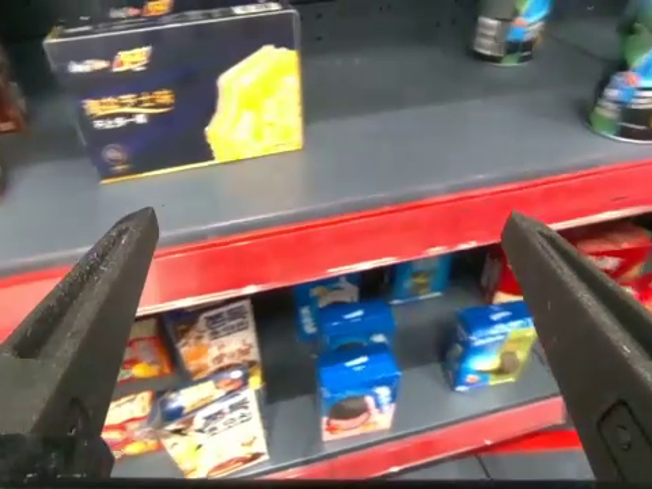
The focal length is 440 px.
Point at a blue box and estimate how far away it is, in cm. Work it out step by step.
Pixel: (179, 88)
Edge pixels: (76, 106), (301, 75)
Apparent size = √((301 - 76)² + (106 - 75)²) = 227 px
True size ≈ 15.0 cm
Distance from the camera = focal length × true size / apparent size = 440 × 15.0 / 227 = 29.1 cm
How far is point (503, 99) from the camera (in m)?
0.413
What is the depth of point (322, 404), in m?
0.533
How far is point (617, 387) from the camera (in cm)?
8.0
